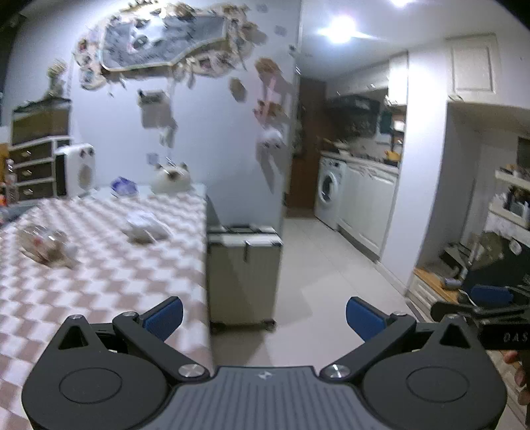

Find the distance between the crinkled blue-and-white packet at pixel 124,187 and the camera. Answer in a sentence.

The crinkled blue-and-white packet at pixel 124,187 is at a depth of 879 millimetres.

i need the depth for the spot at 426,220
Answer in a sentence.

In this image, the depth of the spot at 426,220 is roughly 1500 millimetres.

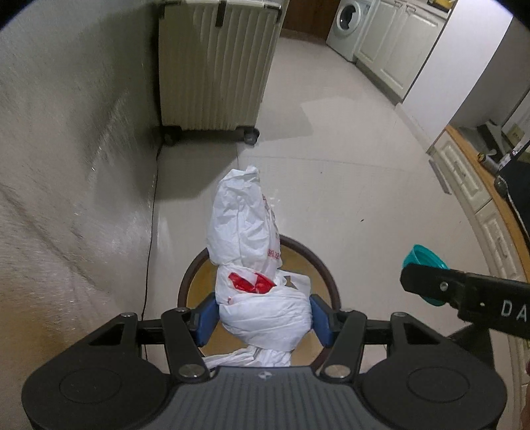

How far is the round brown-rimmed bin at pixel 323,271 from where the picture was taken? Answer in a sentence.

Along the camera's viewing axis, the round brown-rimmed bin at pixel 323,271 is 401 millimetres out.

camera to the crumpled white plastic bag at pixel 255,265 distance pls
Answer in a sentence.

The crumpled white plastic bag at pixel 255,265 sits 141 millimetres from the camera.

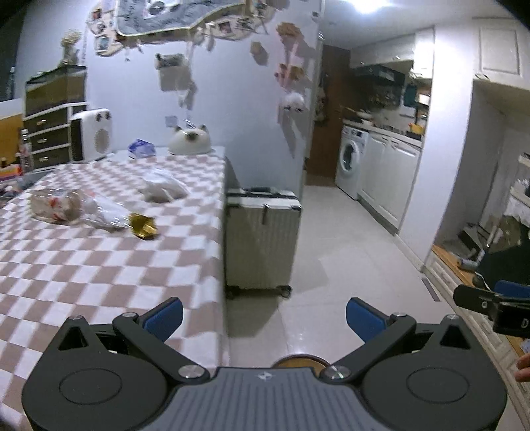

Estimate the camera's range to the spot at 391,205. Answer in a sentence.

The image puts the spot at 391,205 at a depth of 2094 millimetres.

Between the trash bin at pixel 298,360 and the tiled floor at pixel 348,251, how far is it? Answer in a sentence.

The distance separating the tiled floor at pixel 348,251 and the trash bin at pixel 298,360 is roughly 1242 millimetres.

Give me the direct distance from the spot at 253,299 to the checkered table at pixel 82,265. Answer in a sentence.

In the real scene, the spot at 253,299 and the checkered table at pixel 82,265 are separated by 1094 millimetres, point to point.

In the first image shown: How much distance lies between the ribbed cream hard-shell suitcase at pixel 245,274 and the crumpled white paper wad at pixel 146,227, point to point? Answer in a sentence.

The Euclidean distance from the ribbed cream hard-shell suitcase at pixel 245,274 to the crumpled white paper wad at pixel 146,227 measures 705 millimetres.

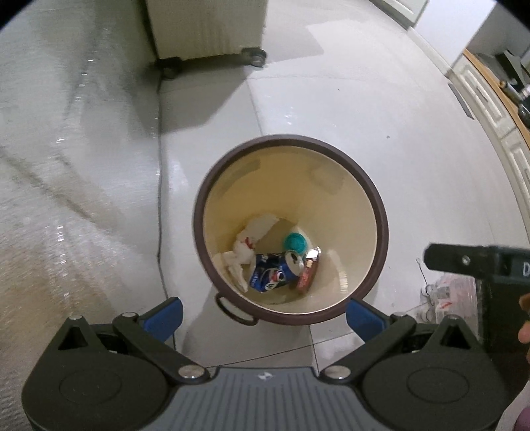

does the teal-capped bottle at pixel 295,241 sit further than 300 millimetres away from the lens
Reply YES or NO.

YES.

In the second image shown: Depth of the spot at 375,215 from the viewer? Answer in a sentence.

The camera sees the spot at 375,215 at a depth of 859 millimetres.

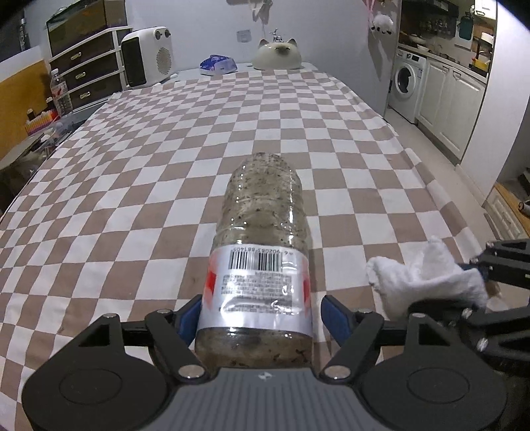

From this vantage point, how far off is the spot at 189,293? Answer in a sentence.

The spot at 189,293 has a depth from the camera of 189 millimetres.

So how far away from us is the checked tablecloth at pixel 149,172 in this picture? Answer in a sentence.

Looking through the camera, the checked tablecloth at pixel 149,172 is about 306 millimetres away.

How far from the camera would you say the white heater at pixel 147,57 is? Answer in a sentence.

The distance between the lens and the white heater at pixel 147,57 is 570 millimetres.

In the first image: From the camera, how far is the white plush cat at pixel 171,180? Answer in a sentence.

From the lens, the white plush cat at pixel 171,180 is about 938 millimetres away.

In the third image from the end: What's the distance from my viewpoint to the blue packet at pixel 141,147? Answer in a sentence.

The distance between the lens and the blue packet at pixel 141,147 is 862 millimetres.

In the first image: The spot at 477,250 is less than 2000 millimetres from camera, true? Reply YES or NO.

YES.

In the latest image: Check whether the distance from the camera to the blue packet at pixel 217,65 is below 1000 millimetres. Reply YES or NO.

YES.

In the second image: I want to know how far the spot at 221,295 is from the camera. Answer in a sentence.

From the look of it, the spot at 221,295 is 129 millimetres from the camera.

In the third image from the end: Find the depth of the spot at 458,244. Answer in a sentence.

Along the camera's viewing axis, the spot at 458,244 is 1470 millimetres out.

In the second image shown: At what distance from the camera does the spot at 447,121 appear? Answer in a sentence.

The depth of the spot at 447,121 is 1024 millimetres.

